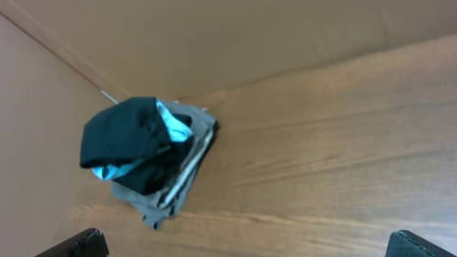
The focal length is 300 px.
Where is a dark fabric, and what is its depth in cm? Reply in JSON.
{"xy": [126, 133], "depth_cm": 65.0}
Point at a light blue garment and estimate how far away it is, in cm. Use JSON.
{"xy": [179, 132], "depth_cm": 69.2}
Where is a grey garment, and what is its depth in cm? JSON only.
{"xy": [159, 205], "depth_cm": 67.1}
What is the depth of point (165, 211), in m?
0.674
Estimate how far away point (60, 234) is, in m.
0.897
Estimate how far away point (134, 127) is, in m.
0.660
